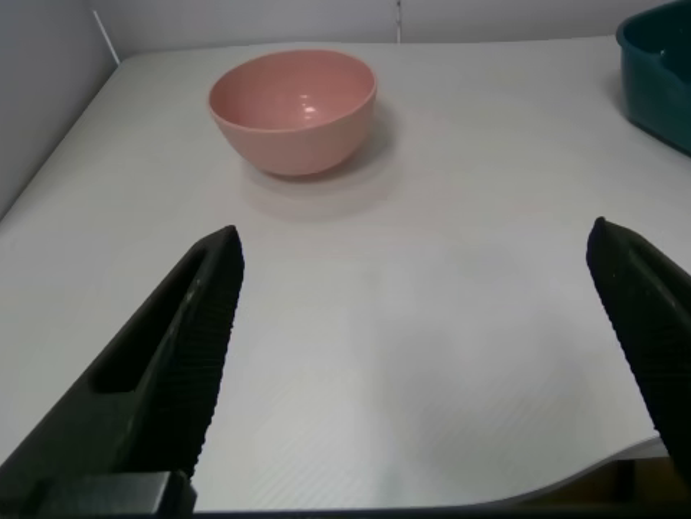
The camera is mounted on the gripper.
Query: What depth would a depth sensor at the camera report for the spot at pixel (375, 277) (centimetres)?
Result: Around 34.4cm.
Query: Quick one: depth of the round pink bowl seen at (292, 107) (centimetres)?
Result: Around 49.1cm.
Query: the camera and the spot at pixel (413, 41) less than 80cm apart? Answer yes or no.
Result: Yes.
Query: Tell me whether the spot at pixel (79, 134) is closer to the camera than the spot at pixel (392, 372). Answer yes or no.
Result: No.
